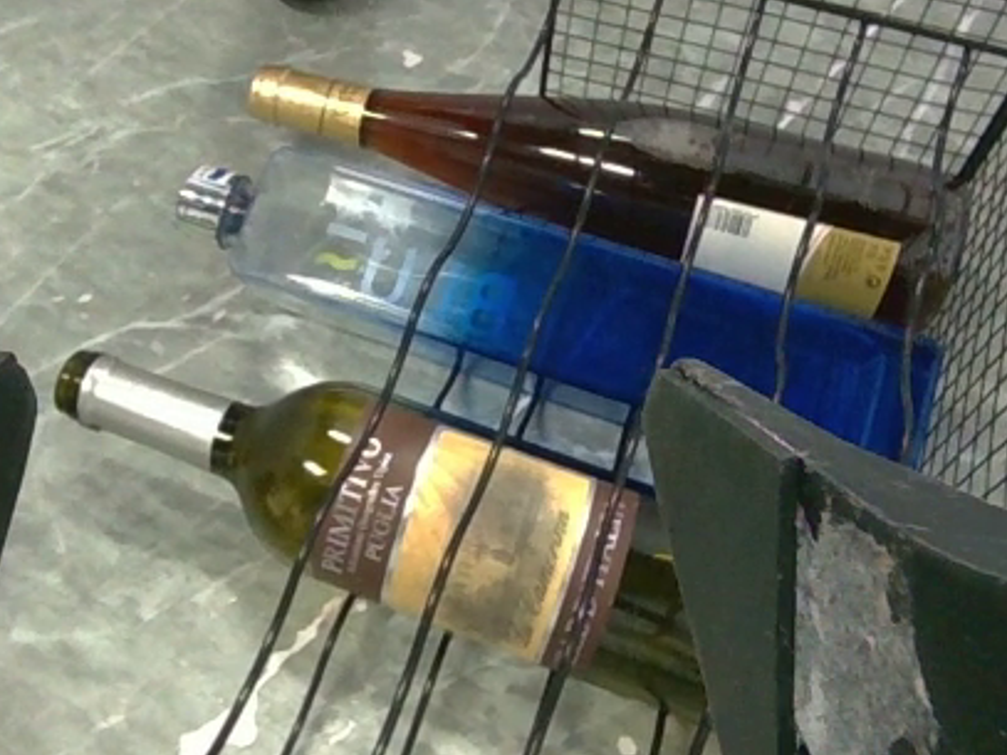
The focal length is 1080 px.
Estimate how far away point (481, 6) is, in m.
0.624
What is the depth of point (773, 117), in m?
0.565
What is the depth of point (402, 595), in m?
0.371
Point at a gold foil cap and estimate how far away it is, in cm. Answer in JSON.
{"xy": [310, 105], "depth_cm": 51.8}
